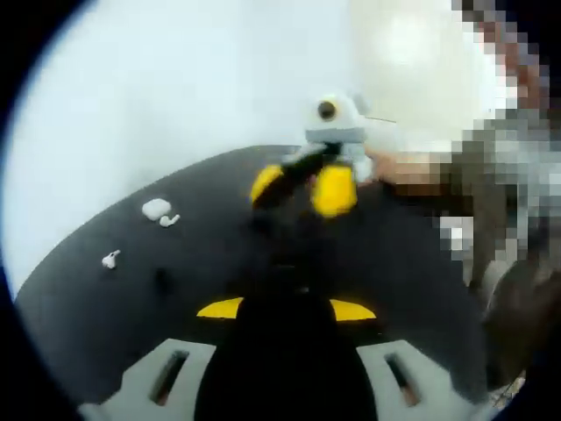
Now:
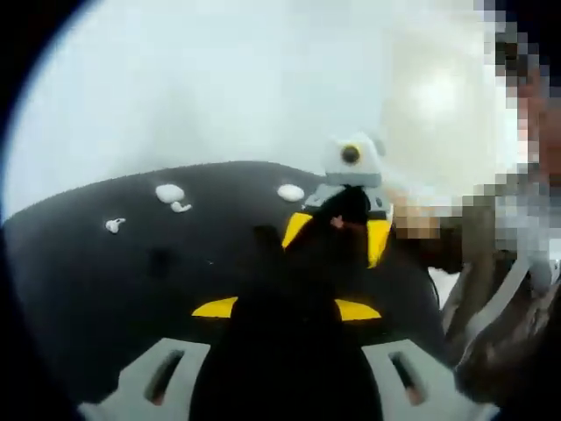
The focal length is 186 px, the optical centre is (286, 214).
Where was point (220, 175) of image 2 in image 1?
[204, 175]
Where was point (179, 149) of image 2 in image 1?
[158, 160]
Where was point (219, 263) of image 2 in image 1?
[215, 269]
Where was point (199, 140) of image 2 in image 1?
[176, 146]
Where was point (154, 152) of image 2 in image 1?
[135, 170]
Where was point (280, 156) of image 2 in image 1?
[261, 139]
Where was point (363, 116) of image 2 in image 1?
[336, 81]
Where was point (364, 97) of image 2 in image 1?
[332, 62]
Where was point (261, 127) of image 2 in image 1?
[236, 116]
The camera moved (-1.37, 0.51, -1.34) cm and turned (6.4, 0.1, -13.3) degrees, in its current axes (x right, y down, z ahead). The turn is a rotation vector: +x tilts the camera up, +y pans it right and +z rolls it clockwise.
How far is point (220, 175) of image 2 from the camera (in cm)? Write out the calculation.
In image 1: (204, 175)
Lens distortion: too large to triangulate
Estimated depth ≈ 47.9 cm
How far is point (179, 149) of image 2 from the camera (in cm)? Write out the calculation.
In image 1: (158, 160)
Lens distortion: too large to triangulate
Estimated depth ≈ 49.9 cm
